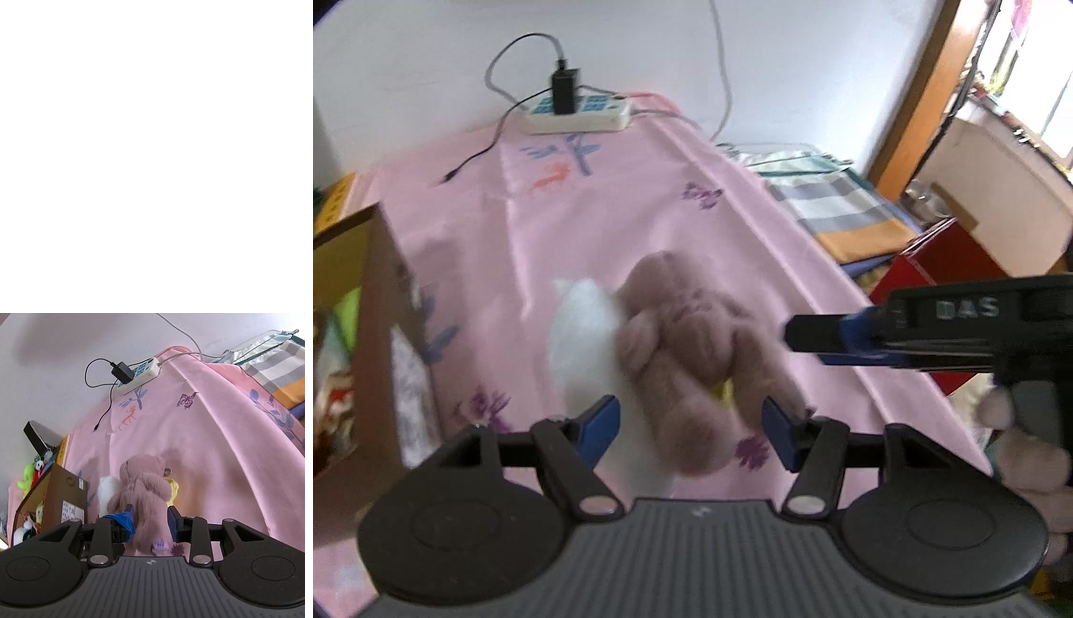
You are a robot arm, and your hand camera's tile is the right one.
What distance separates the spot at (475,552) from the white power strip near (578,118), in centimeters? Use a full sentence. The distance of the spot at (475,552) from the white power strip near (578,118) is about 55.6 centimeters.
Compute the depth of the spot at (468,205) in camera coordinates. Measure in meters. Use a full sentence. From where the picture was taken, the spot at (468,205) is about 0.341 meters away.
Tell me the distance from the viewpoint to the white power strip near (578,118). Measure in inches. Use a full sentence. From where the picture was taken, the white power strip near (578,118) is about 17.8 inches away.
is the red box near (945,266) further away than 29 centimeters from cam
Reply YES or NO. YES.
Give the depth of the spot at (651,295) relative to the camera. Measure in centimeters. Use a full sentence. The camera sees the spot at (651,295) at a depth of 22.6 centimeters.
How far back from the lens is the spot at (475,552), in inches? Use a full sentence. The estimated depth of the spot at (475,552) from the camera is 1.5 inches.
